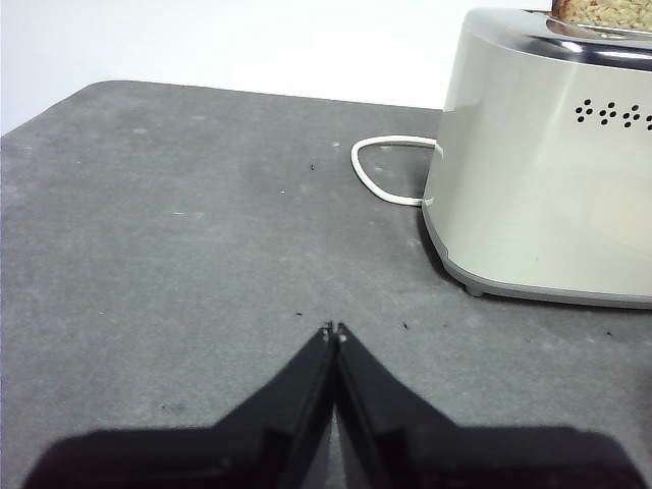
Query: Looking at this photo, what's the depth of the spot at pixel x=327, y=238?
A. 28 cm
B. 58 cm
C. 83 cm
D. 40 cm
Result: D. 40 cm
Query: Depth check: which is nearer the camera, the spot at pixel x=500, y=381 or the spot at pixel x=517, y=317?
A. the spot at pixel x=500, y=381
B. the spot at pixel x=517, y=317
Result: A. the spot at pixel x=500, y=381
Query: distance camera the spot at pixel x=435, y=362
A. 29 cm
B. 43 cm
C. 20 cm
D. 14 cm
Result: A. 29 cm
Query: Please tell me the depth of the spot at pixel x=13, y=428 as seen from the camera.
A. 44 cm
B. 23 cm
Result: B. 23 cm
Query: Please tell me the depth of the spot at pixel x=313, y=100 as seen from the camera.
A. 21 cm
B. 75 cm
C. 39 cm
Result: B. 75 cm
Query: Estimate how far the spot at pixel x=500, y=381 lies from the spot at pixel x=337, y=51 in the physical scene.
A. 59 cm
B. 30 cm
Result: A. 59 cm
